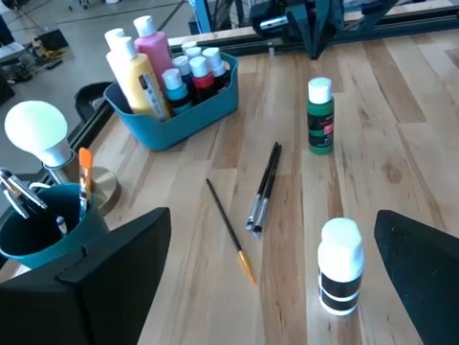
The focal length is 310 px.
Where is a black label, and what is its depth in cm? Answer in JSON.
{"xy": [338, 290], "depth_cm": 23.6}
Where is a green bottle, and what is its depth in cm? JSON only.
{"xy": [319, 104], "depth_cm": 37.1}
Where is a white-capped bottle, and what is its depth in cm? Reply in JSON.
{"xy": [341, 250], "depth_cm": 20.9}
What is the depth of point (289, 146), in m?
0.446
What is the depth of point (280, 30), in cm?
48.0
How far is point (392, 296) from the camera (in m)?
0.270
